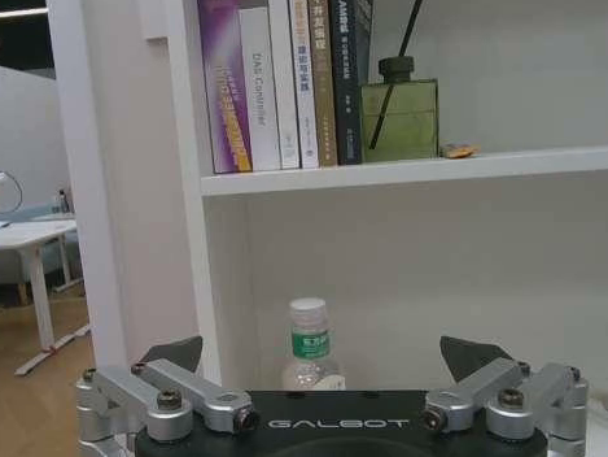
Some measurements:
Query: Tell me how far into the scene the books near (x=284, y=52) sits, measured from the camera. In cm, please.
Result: 52.8 centimeters
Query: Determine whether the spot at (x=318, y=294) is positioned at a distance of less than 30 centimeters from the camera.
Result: no
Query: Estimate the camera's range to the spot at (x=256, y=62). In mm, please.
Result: 536 millimeters
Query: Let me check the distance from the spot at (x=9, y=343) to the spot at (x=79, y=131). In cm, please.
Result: 310.4 centimeters
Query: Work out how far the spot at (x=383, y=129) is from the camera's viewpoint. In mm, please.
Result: 597 millimeters
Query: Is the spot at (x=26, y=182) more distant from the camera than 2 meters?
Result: yes
